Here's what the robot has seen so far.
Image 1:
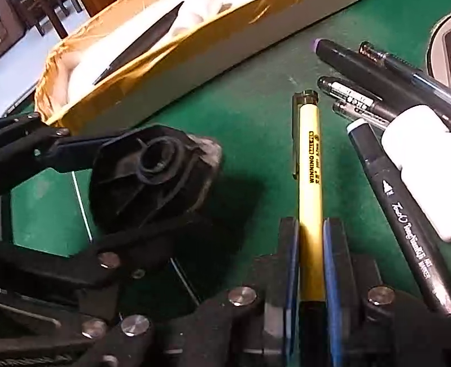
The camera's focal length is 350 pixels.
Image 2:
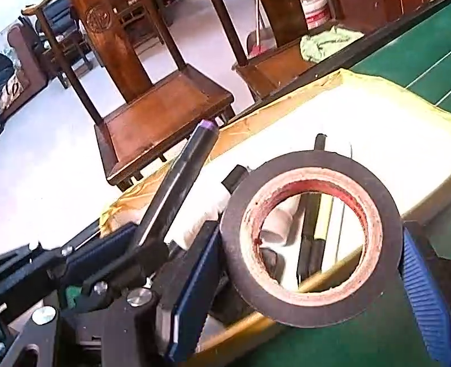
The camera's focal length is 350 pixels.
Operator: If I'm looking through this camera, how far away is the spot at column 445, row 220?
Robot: It's 21.6 centimeters away.
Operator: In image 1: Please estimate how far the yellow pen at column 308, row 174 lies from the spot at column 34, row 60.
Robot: Roughly 356.7 centimeters in a straight line.
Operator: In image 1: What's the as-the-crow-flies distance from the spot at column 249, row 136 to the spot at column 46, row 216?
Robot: Around 17.0 centimeters, point to point.
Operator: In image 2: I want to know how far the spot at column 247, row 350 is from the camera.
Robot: 21.6 centimeters, roughly.
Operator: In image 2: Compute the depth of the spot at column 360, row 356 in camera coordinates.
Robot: It's roughly 18.8 centimeters from the lens.
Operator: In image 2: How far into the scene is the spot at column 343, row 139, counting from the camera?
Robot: The camera is 29.9 centimeters from the spot at column 343, row 139.
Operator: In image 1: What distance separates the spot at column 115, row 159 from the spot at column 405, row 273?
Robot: About 14.5 centimeters, straight-line.
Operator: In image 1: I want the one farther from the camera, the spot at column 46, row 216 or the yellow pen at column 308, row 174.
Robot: That's the spot at column 46, row 216.
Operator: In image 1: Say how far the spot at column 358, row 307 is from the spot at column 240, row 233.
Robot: ~10.4 centimeters
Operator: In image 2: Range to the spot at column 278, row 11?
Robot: Estimated at 94.6 centimeters.
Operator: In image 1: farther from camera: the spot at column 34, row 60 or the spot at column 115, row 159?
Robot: Farther: the spot at column 34, row 60
